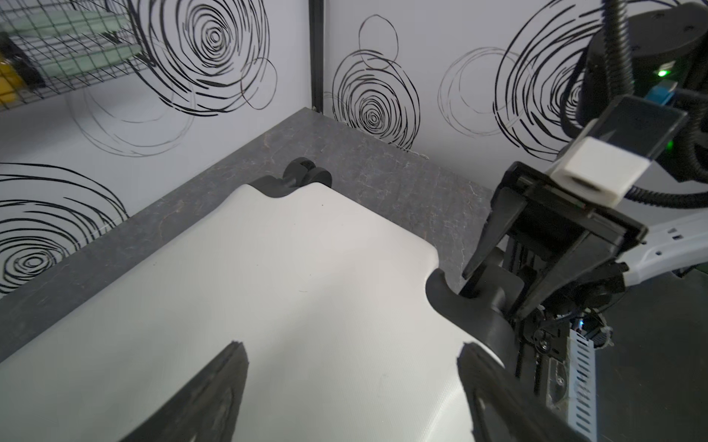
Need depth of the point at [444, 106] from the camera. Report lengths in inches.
26.6 inches
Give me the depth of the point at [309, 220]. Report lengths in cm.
27.2 centimeters
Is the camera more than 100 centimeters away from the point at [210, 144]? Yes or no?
No
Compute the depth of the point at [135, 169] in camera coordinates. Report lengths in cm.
49.0 centimeters
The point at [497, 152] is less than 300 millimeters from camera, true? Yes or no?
No
